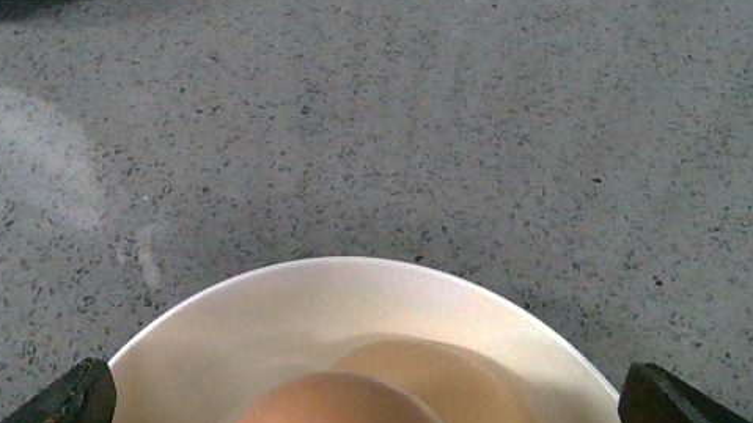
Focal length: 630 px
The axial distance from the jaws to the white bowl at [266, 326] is four centimetres.
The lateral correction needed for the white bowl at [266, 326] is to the left.
